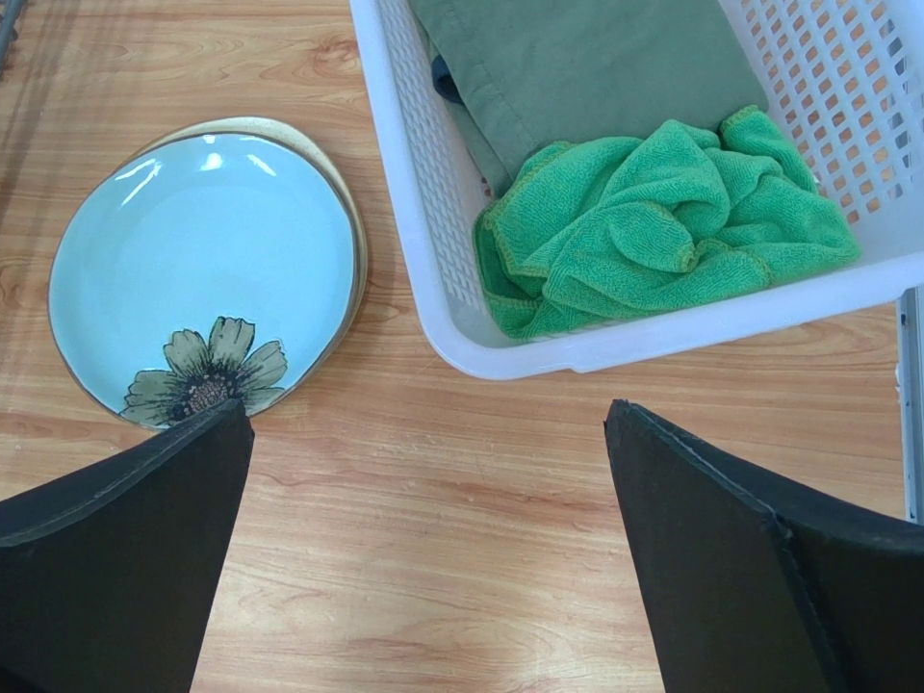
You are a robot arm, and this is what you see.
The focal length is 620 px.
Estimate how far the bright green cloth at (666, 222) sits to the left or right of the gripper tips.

right 109 millimeters

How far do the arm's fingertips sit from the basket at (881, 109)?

around 308 millimeters

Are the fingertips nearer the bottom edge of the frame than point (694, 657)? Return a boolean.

false

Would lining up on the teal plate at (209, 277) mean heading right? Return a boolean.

false

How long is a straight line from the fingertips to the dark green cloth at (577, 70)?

around 291 millimeters

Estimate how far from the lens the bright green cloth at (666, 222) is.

around 286 millimeters

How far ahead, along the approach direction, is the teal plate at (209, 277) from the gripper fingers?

around 206 millimeters

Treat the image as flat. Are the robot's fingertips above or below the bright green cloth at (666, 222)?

below

